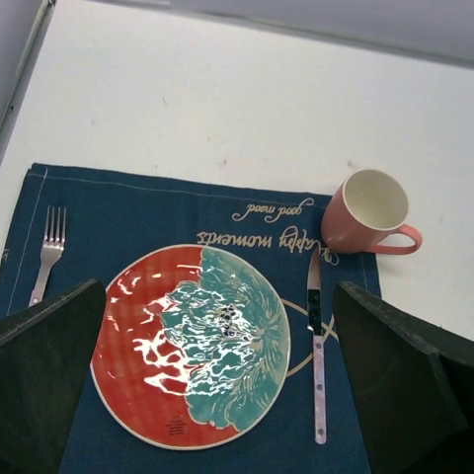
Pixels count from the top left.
remaining TCP advance to the plate @ (190, 346)?
(A) 20.7 cm
(B) 10.0 cm
(C) 42.8 cm
(B)
Say whether the fork @ (47, 252) is less than 50 cm from the pincer tips.
(A) Yes
(B) No
(A)
Which way is the plate @ (190, 346) from the fingertips, left or right, and how far?
(A) right by 4.2 cm
(B) left by 4.2 cm
(B)
